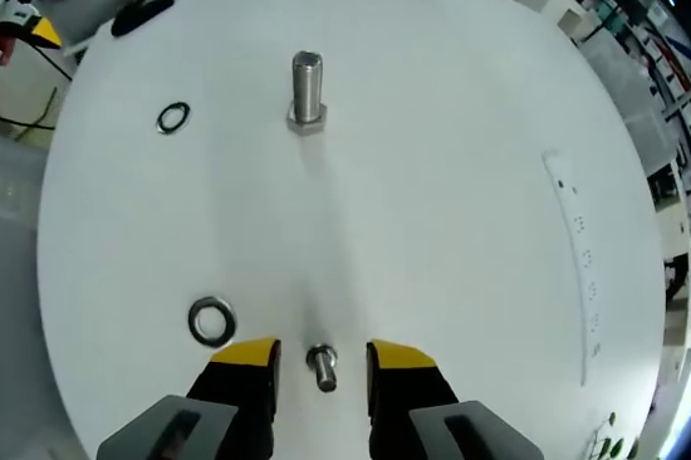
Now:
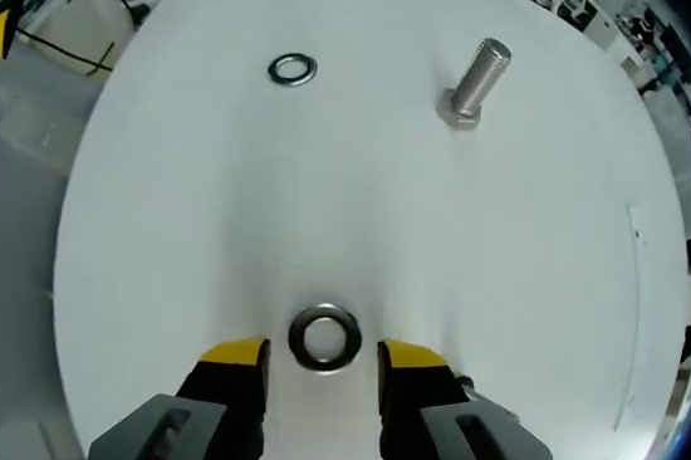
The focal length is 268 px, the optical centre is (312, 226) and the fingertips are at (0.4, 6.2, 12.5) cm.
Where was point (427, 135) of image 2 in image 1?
[283, 149]
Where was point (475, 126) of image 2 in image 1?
[322, 128]
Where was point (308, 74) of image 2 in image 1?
[184, 120]
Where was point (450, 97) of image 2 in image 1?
[293, 108]
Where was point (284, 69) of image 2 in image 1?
[167, 120]
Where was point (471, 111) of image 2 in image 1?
[313, 116]
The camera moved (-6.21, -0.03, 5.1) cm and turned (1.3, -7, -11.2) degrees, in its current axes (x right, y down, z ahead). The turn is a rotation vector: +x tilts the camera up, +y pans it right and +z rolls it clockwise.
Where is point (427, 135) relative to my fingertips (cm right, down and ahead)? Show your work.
Same point in image 1: (283, 149)
Lens distortion: too large to triangulate
Depth: about 14.9 cm
Right of the camera: about 7.2 cm
Down from the camera: about -5.7 cm
From the fingertips = (right, down, depth) - fingertips = (7.2, -5.7, 14.9) - (0.4, 6.2, 12.5) = (6.8, -11.9, 2.4) cm
Would closing now pinch that exact spot? no
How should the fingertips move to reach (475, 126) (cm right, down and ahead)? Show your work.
Same point in image 1: (322, 128)
Lens distortion: too large to triangulate
Depth: about 14.4 cm
Right of the camera: about 10.8 cm
Down from the camera: about -6.7 cm
From the fingertips = (right, down, depth) - fingertips = (10.8, -6.7, 14.4) - (0.4, 6.2, 12.5) = (10.4, -12.9, 1.9) cm
Would closing now pinch that exact spot? no
